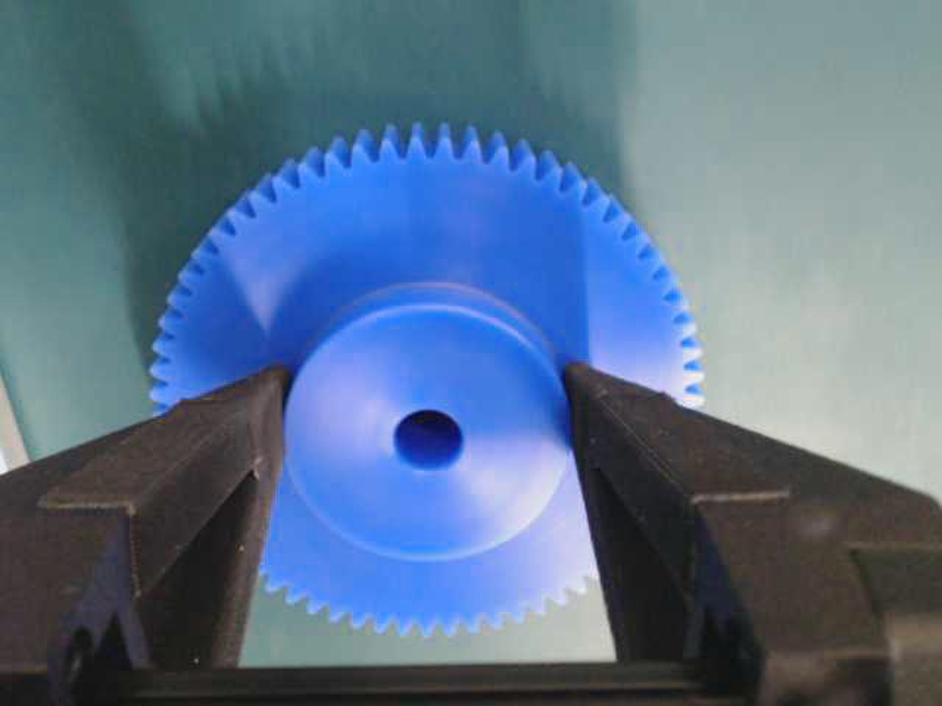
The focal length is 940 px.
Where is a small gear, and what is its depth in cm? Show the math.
Location: (427, 278)
Opposite edges: (301, 162), (570, 589)
Apparent span = √((570 - 301)² + (589 - 162)²) = 505 px
Physical span ≈ 9.4 cm
Depth = focal length · physical span / apparent span = 940 · 9.4 / 505 = 17.5 cm
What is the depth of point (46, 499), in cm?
10.1
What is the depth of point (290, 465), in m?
0.16
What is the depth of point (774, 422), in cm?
20.1
